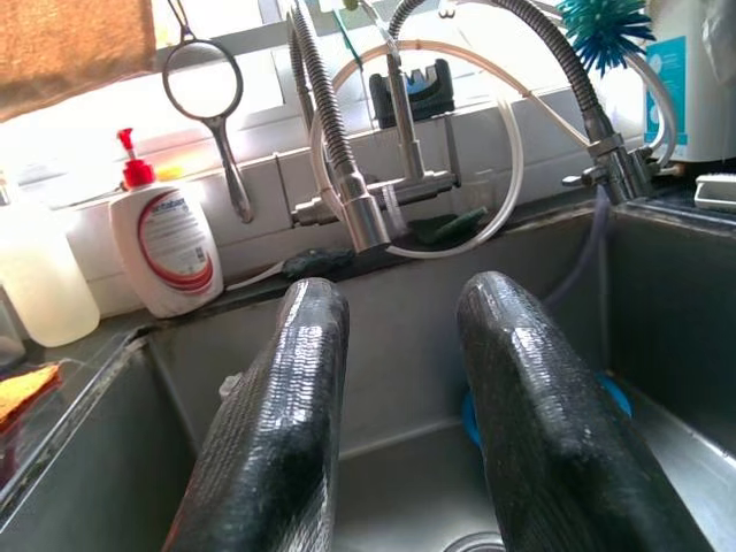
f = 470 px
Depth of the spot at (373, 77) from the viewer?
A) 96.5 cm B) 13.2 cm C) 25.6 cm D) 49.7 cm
D
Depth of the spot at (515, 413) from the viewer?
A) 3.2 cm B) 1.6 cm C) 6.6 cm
C
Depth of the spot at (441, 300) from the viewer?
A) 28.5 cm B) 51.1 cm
B
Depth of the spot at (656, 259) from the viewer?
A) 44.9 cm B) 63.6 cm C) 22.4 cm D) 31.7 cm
A
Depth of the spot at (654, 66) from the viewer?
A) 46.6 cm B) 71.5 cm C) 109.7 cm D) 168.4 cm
A
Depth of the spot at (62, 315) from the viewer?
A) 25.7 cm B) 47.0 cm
B
